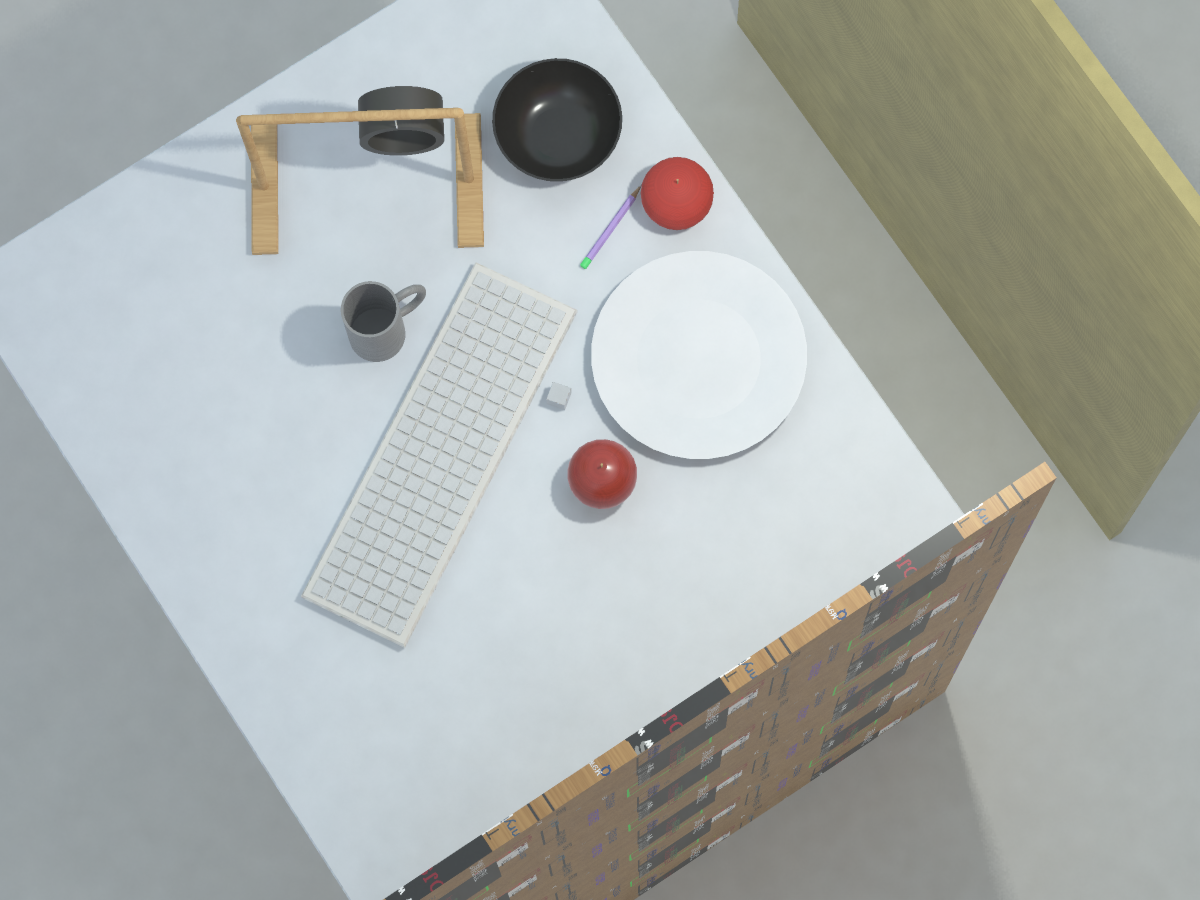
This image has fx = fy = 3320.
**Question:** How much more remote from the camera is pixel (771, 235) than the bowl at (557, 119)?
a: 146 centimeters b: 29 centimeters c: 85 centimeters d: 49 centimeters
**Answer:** c: 85 centimeters

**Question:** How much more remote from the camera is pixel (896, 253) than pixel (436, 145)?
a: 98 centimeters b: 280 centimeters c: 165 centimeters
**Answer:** a: 98 centimeters

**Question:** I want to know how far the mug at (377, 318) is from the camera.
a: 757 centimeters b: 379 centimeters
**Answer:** b: 379 centimeters

